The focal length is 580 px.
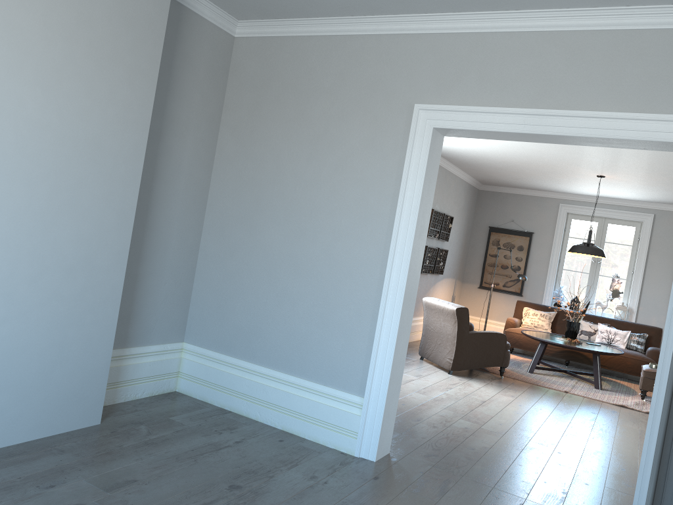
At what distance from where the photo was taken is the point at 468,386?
6.21 m

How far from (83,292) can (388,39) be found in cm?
239

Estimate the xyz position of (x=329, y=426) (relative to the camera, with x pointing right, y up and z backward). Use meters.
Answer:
(-0.04, -1.13, -3.70)

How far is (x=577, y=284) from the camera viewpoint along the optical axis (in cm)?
984

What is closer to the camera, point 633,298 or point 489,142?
point 489,142

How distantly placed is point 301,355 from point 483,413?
2.14 m

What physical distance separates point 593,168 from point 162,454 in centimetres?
629

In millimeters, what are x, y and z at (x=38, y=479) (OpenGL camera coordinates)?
(-1349, -1045, -2637)

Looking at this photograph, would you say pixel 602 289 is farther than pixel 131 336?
Yes

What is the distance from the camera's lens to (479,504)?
10.5ft

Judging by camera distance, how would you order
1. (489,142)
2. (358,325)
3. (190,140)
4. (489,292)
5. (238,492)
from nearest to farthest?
(238,492), (358,325), (190,140), (489,142), (489,292)

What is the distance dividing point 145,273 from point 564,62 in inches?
114

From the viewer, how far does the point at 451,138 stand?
23.0 feet

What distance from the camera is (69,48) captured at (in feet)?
9.44

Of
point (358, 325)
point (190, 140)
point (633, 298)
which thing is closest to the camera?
point (358, 325)

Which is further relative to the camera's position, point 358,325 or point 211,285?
point 211,285

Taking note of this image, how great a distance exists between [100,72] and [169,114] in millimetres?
839

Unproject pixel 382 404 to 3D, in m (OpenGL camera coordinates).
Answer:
(0.28, -0.95, -3.56)

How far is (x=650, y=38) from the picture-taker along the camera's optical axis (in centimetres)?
302

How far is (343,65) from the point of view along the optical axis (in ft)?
12.7

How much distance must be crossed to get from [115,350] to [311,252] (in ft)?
4.67

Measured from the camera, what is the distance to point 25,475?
2659 mm

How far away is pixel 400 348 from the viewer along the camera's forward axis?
3.64 meters
